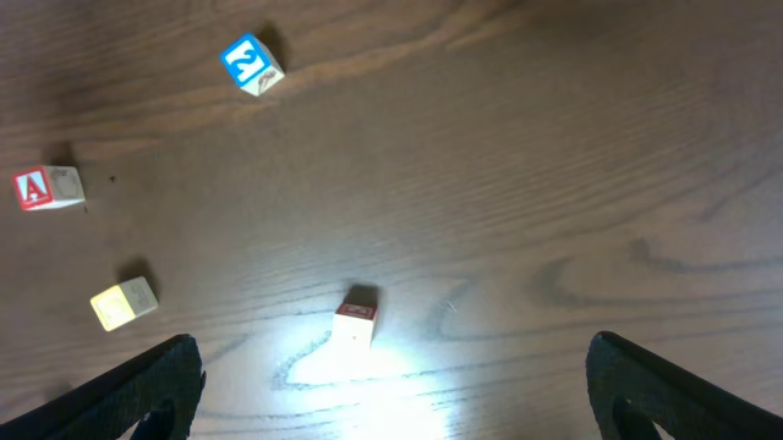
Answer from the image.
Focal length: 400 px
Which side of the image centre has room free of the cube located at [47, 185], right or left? Right.
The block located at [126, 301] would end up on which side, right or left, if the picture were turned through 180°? Right.
